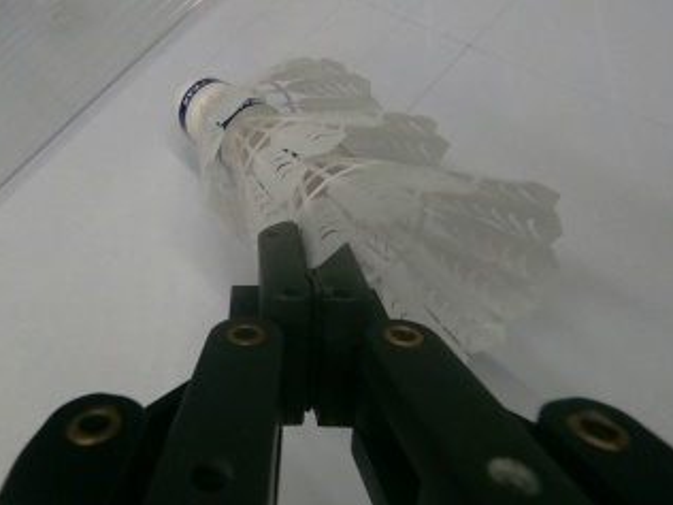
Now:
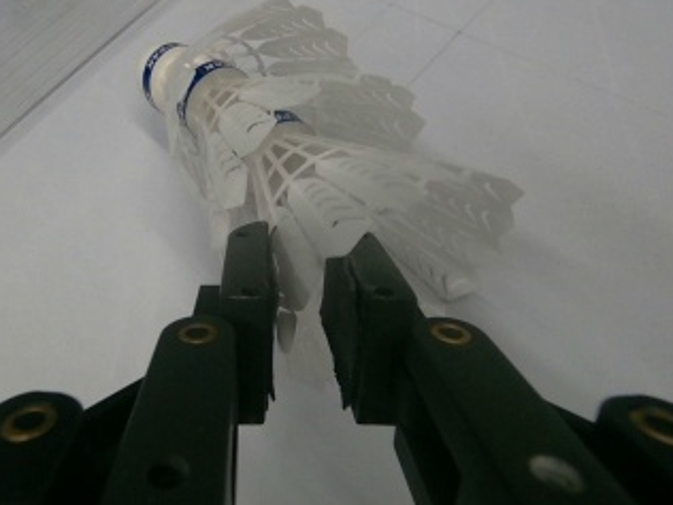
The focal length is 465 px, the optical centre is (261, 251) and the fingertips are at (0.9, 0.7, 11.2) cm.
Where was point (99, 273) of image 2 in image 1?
[135, 276]
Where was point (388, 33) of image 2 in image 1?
[402, 46]
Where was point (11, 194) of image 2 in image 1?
[54, 201]
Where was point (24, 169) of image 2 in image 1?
[65, 177]
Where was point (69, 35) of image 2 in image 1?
[103, 49]
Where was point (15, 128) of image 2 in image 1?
[56, 139]
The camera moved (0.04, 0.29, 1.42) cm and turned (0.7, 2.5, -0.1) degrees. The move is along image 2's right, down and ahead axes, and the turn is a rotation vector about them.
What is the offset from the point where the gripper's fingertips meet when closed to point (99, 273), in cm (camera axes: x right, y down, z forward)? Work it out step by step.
In image 1: (135, 276)
Lens distortion: small
Corrected for the turn = (135, 276) rotated by (-0.7, -2.5, 0.1) degrees = (113, 282)
Disparity in x = 113 − 99 = 14 px
Pixels from centre = 113 − 261 = -148 px
Depth = (focal length × move right − pixels from centre × move ahead) ÷ disparity = (465 × 0.04 − (-148) × 1.42) ÷ 14 = (18.6 − (-210.16)) ÷ 14 = 228.76 ÷ 14 = 16.3 cm
Right of the camera = (x − centre x) × depth ÷ focal length = (99 − 261) × 16.3 ÷ 465 = -5.7 cm
Down from the camera = (y − centre y) × depth ÷ focal length = (273 − 251) × 16.3 ÷ 465 = 0.8 cm
From the fingertips = (right, down, depth) − fingertips = (-5.7, 0.8, 16.3) − (0.9, 0.7, 11.2) = (-6.6, 0.1, 5.1) cm
Would the fingertips close on that exact spot? no
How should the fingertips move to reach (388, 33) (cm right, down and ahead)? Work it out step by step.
In image 1: (402, 46)
Lens distortion: small, but the point shifts too little to triangulate reliably
Depth ≈ 17.4 cm
Right of the camera = (x − centre x) × depth ÷ focal length = (388 − 261) × 17.4 ÷ 465 = 4.8 cm
Down from the camera = (y − centre y) × depth ÷ focal length = (33 − 251) × 17.4 ÷ 465 = -8.2 cm
From the fingertips = (right, down, depth) − fingertips = (4.8, -8.2, 17.4) − (0.9, 0.7, 11.2) = (3.9, -8.9, 6.2) cm
Would the fingertips close on that exact spot? no
